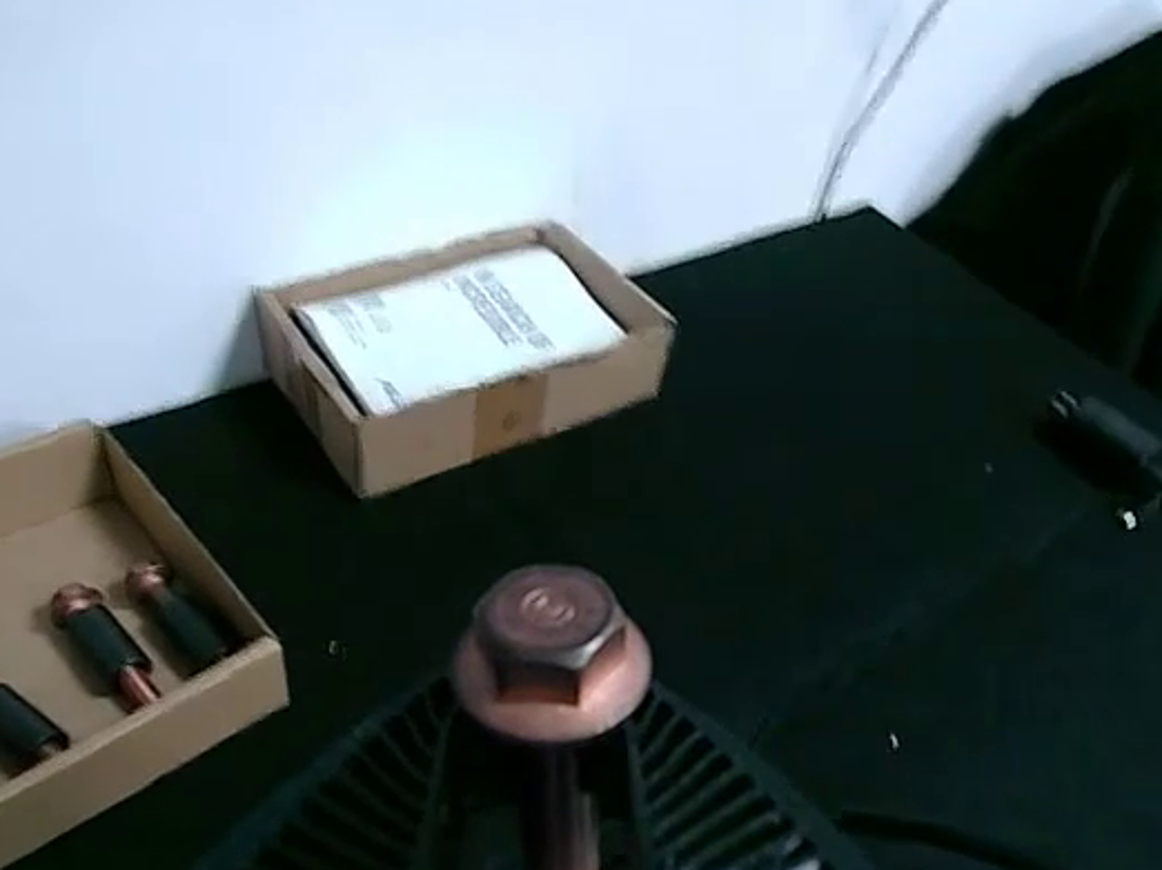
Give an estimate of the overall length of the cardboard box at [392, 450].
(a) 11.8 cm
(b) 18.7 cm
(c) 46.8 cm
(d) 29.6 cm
(b)
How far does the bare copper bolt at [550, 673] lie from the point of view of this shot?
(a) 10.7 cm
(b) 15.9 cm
(a)
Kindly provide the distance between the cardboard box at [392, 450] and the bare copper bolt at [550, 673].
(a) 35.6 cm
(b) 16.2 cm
(a)
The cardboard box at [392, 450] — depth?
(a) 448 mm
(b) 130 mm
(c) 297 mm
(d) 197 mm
(a)
